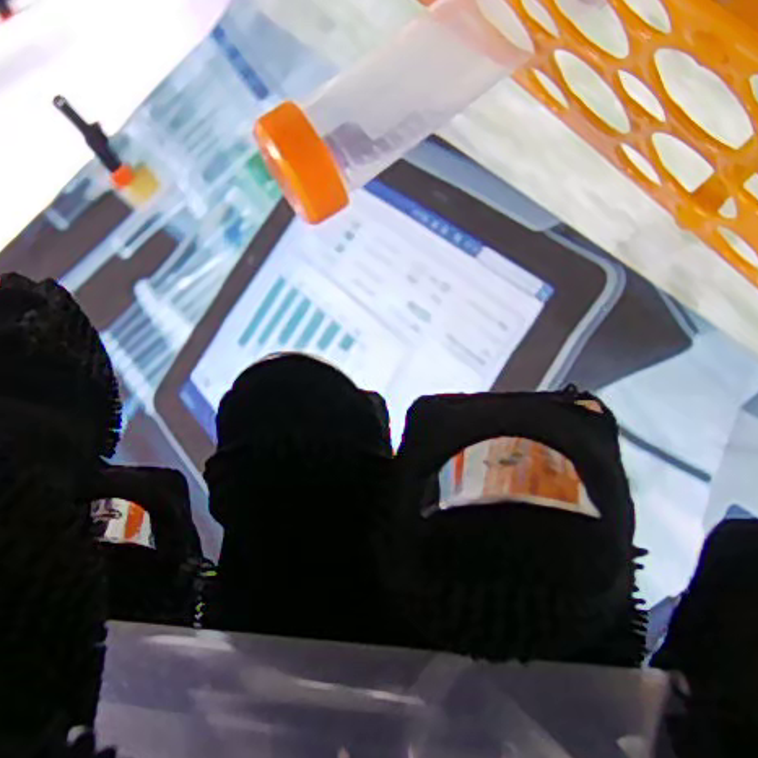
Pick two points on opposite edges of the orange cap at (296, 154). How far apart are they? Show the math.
Real size ≈ 3.3 cm
Edge pixels: (271, 111), (332, 215)
Size in the image = √((332 - 271)² + (215 - 111)²) = 121 px
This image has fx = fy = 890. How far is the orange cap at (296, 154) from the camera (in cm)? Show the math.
Depth = focal length · real size / size in the image = 890 · 3.3 / 121 = 24.3 cm
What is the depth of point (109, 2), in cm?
120.2
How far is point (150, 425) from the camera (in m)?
0.901
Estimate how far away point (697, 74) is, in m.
0.205
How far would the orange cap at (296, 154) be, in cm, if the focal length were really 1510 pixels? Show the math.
Depth = focal length · real size / size in the image = 1510 · 3.3 / 121 = 41.2 cm
